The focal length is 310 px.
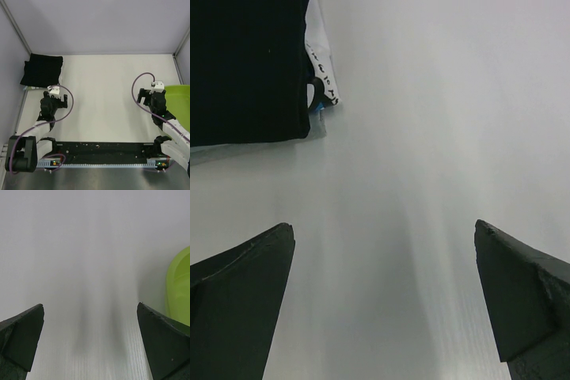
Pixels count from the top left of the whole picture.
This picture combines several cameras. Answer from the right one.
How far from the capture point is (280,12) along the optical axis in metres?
0.211

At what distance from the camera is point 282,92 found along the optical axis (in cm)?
20.8

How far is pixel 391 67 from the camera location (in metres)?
0.280

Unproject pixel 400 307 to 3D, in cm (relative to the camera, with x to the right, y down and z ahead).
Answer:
(1.3, 7.8, 20.6)

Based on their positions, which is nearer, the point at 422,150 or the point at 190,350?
the point at 190,350

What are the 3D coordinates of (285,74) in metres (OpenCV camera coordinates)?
(-0.064, -0.078, 0.209)

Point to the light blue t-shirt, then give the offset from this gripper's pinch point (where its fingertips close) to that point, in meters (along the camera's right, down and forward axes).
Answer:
(320, 82), offset (-0.044, -0.098, 0.075)

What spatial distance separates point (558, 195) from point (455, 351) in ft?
0.430

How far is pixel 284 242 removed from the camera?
136 mm

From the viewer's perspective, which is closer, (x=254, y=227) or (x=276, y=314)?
(x=276, y=314)

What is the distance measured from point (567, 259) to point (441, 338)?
10.0cm

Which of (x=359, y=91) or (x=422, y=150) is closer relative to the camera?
(x=422, y=150)

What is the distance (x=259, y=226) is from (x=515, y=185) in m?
0.196

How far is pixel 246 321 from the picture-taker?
9.9 centimetres

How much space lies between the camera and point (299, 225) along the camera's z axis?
0.234 m

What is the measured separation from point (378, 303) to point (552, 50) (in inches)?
10.19

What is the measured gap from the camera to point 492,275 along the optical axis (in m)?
0.122

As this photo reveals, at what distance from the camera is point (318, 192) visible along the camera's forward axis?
0.242 meters
